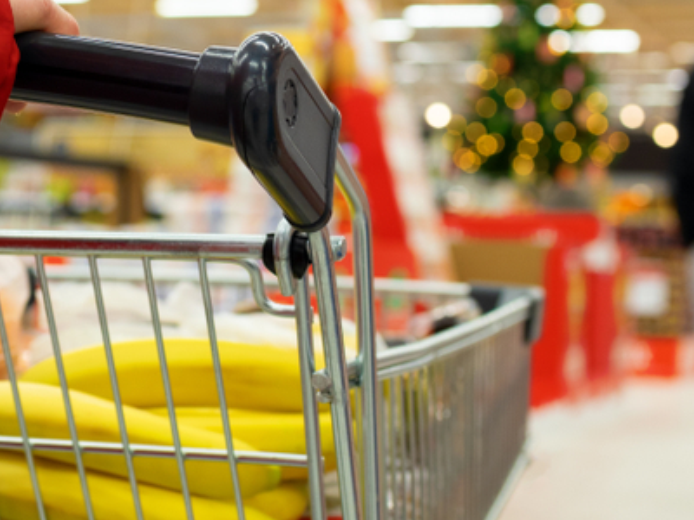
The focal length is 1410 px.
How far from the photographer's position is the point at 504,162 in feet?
21.1

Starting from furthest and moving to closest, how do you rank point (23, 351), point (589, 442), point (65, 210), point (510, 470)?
point (65, 210) → point (589, 442) → point (510, 470) → point (23, 351)

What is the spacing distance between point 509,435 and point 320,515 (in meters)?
0.65

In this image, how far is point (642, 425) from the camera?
6702 mm

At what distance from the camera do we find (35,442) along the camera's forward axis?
89 centimetres

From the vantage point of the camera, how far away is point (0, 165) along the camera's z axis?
8115 millimetres

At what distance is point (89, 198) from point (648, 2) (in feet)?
28.4

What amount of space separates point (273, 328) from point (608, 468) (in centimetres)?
427

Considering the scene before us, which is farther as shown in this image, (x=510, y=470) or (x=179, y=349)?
(x=510, y=470)

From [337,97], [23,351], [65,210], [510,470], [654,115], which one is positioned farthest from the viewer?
[654,115]

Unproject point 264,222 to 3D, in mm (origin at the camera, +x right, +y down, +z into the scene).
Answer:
(-248, -111, 4204)

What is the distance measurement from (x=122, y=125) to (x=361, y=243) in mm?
23319

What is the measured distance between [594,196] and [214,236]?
1161 cm

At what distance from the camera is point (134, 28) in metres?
19.5

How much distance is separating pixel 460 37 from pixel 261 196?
1670 cm

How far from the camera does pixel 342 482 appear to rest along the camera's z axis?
2.67 feet

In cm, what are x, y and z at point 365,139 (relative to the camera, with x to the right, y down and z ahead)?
(5, -36, 425)

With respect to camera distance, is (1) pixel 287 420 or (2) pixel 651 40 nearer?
(1) pixel 287 420

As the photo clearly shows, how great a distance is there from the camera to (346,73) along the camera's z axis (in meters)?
4.30

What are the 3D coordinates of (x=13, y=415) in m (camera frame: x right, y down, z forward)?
(-0.23, 0.11, 0.95)

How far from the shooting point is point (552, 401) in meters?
6.39

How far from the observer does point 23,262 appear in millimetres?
1280

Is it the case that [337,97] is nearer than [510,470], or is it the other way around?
[510,470]
